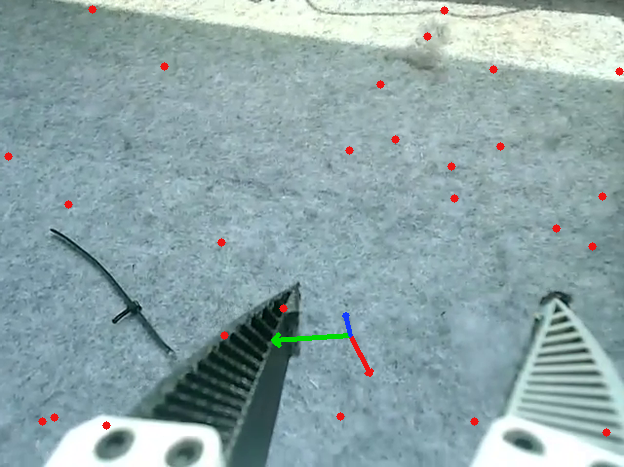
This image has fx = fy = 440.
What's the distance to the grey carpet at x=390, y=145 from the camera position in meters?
0.248 m.
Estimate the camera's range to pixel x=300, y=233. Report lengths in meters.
0.226 m.
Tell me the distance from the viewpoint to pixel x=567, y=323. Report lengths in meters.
0.094 m.
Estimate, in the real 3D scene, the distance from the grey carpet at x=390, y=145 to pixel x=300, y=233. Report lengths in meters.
0.074 m.
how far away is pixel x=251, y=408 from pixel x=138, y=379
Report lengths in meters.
0.130 m.
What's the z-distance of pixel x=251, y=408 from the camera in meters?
0.088 m.
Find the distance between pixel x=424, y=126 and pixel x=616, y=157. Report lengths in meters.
0.098 m.
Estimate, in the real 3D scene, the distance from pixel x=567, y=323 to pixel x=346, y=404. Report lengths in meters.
0.109 m.
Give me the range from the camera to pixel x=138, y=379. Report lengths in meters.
0.197 m.
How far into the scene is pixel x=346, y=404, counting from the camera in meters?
0.181 m.
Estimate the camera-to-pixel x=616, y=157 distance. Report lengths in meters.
0.226 m.
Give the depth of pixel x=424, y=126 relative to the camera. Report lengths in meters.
0.252 m.
